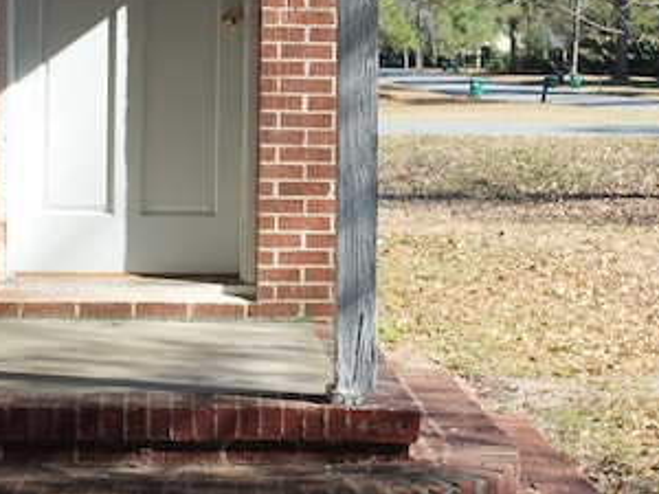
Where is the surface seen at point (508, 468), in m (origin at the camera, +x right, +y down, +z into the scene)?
(0.57, 0.70, 5.56)

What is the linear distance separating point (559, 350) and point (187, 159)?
3.16 meters

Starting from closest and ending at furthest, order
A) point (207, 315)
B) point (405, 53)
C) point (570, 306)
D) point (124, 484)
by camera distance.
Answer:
point (124, 484) < point (207, 315) < point (570, 306) < point (405, 53)

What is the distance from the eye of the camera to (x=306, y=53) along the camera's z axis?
7.26 metres

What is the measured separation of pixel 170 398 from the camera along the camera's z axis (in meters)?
5.52

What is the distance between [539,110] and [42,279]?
96.1 feet

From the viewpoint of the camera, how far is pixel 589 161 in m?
22.8

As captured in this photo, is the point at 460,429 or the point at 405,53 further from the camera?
the point at 405,53

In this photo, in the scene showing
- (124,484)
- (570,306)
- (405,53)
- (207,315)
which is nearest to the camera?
(124,484)

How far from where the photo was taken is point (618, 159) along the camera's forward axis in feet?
76.0

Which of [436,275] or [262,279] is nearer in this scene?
[262,279]

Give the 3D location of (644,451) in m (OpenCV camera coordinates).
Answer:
(1.33, 0.86, 7.38)

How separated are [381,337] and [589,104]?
30.3 metres

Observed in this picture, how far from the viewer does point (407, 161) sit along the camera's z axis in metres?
23.1

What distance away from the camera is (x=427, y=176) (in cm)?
2128

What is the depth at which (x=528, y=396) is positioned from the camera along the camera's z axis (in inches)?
335

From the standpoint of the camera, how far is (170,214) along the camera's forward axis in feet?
24.9

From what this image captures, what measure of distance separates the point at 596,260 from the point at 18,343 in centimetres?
786

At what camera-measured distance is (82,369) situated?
6.00 meters

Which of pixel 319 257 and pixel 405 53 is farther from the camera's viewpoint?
pixel 405 53

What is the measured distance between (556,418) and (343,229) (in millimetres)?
2739

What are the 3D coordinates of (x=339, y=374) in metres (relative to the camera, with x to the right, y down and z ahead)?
(0.03, 0.41, 5.59)

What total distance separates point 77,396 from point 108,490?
19.6 inches
